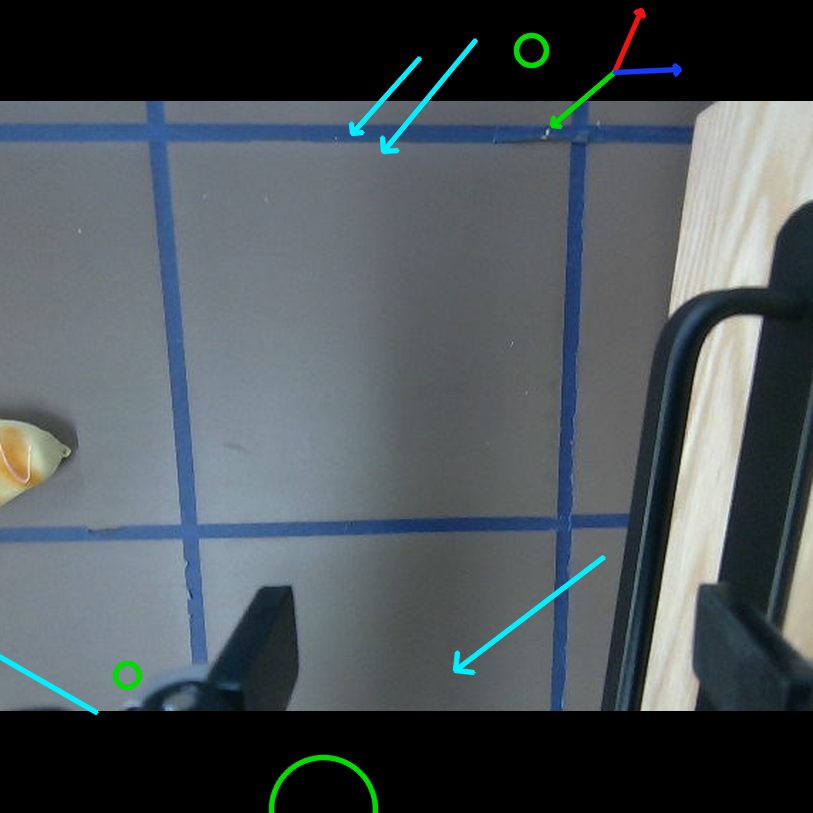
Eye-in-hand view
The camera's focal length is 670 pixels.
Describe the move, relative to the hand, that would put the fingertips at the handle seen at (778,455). Right by 0.080 metres / up by 0.029 metres / forward by 0.033 metres.
